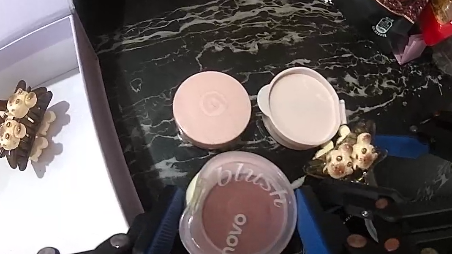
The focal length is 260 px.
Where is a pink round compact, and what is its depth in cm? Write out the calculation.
Position in the image: (211, 114)
Opposite edges: (175, 123), (248, 95)
Size in the image = √((248 - 175)² + (123 - 95)²) = 78 px
Actual size ≈ 5.0 cm
Depth = focal length × actual size / size in the image = 260 × 5.0 / 78 = 16.7 cm
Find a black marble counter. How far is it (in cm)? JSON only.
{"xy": [247, 28], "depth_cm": 21.7}
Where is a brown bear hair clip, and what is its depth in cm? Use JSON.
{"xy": [21, 125], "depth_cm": 11.6}
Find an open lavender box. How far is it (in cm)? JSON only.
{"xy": [87, 87], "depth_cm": 11.9}
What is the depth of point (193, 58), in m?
0.197
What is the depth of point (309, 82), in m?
0.187
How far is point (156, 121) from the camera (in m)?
0.176
